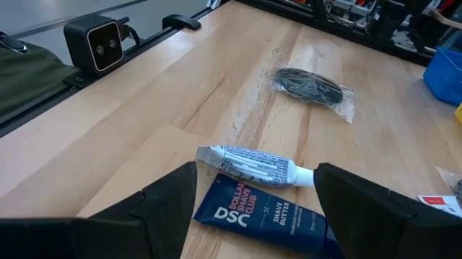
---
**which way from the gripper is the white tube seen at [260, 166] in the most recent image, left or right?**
Right

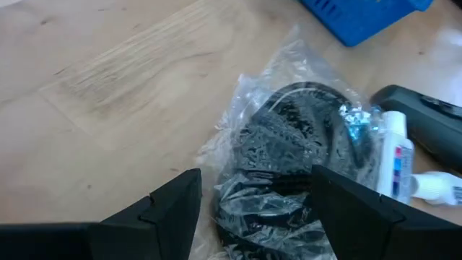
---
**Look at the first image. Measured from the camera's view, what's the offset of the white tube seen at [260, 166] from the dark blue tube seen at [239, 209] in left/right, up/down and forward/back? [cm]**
Right by 1.7 cm, up by 2.5 cm, forward by 2.1 cm

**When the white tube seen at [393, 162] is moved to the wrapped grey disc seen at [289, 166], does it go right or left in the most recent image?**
Left

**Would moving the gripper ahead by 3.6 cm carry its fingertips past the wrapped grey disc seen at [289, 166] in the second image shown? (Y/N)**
Y

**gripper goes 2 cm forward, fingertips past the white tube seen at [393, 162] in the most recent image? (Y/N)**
N

